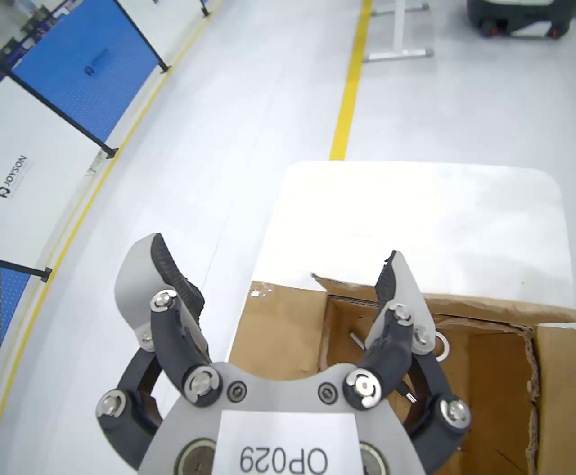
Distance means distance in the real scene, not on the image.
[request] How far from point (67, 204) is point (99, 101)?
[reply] 1.15 m
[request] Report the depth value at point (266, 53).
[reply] 2.15 m
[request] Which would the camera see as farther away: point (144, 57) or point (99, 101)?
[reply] Point (144, 57)
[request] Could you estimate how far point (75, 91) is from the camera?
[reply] 1.94 m
